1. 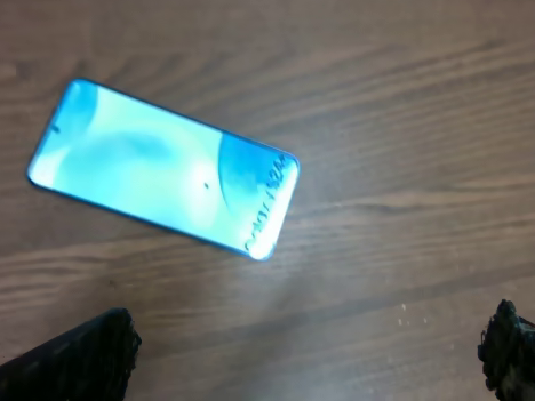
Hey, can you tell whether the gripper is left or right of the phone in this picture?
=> right
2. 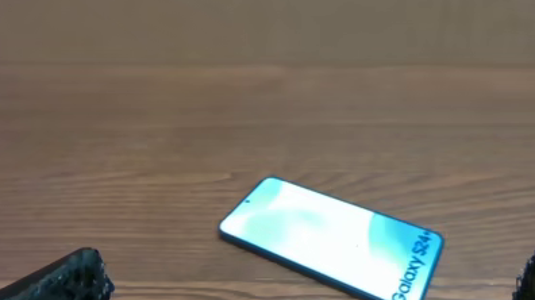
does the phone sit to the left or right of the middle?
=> right
